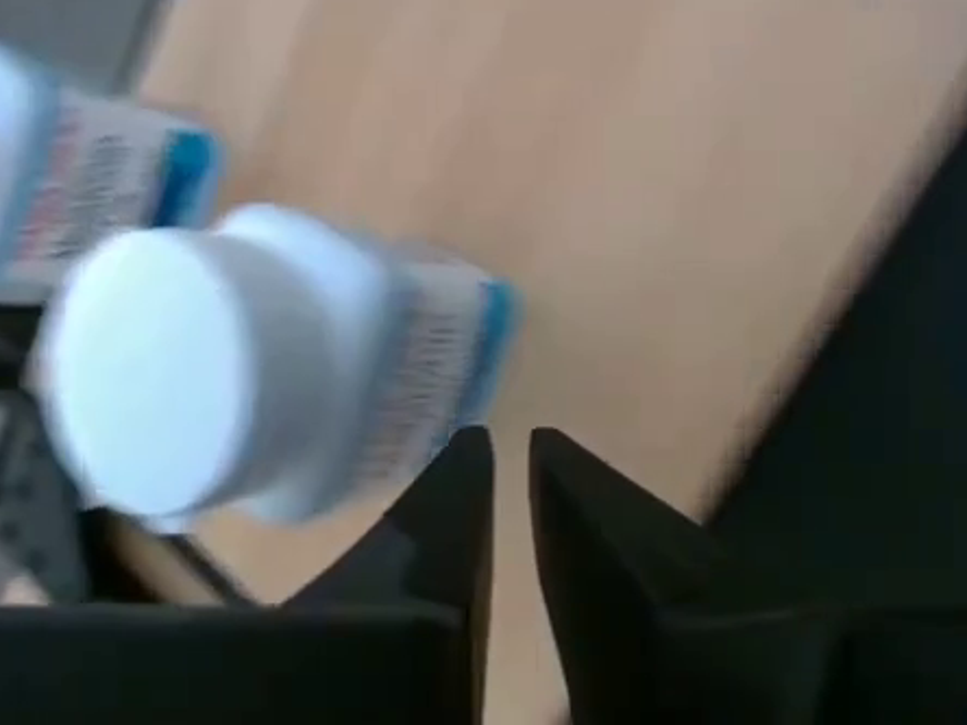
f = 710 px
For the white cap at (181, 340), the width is 44 millimeters.
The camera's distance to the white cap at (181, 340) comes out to 94 millimeters.
